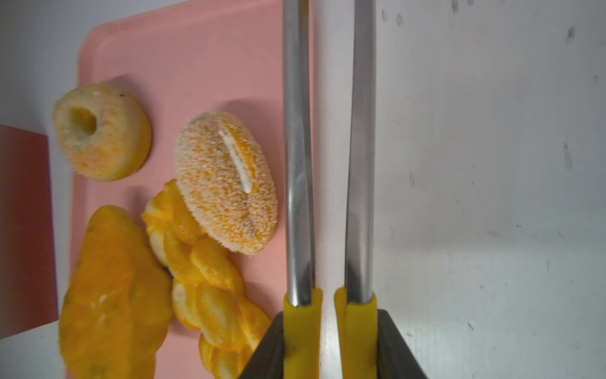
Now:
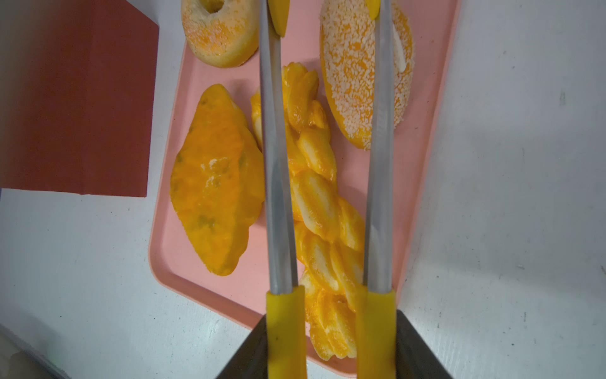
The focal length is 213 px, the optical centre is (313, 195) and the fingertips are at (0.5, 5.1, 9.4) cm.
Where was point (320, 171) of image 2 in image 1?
[216, 284]
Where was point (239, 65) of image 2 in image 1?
[132, 173]
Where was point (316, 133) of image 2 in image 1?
[205, 247]
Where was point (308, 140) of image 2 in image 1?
[196, 258]
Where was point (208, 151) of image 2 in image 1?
[98, 286]
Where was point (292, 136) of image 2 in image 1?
[183, 253]
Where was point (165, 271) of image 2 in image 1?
out of view
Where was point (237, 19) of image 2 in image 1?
[113, 141]
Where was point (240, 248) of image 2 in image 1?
out of view
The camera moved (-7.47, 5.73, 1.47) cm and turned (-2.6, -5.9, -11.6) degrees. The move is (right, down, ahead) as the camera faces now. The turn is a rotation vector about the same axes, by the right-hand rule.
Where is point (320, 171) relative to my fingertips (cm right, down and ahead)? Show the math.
Same point in image 1: (216, 284)
Lens distortion: small
With the camera's turn undone = (216, 284) rotated by (2.6, 5.9, 11.6) degrees = (229, 252)
Shift in x = 229 - 320 = -91 px
Pixels from centre = 229 - 313 = -84 px
Depth = (focal length * move right - pixels from centre * move ahead) / shift = (213 * (-7.47) - (-84) * 1.47) / (-91) = (-1591.11 - (-123.48)) / (-91) = -1467.63 / (-91) = 16.1 cm
Right of the camera = (x - centre x) * depth / focal length = (320 - 313) * 16.1 / 213 = 0.5 cm
Down from the camera = (y - centre y) * depth / focal length = (171 - 195) * 16.1 / 213 = -1.8 cm
From the fingertips = (right, down, depth) - fingertips = (0.5, -1.8, 16.1) - (0.5, 5.1, 9.4) = (0.0, -6.9, 6.7) cm
Is that point where the fingertips would close? no
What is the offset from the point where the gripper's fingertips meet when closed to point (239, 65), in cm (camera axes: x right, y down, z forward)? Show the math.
Same point in image 1: (132, 173)
Lens distortion: small, but non-square pixels can throw off triangulation
Estimated depth ≈ 21.0 cm
Right of the camera ≈ -7.5 cm
Down from the camera ≈ -12.1 cm
From the fingertips = (right, down, depth) - fingertips = (-7.5, -12.1, 21.0) - (0.5, 5.1, 9.4) = (-8.0, -17.2, 11.6) cm
Is that point where the fingertips would close? no
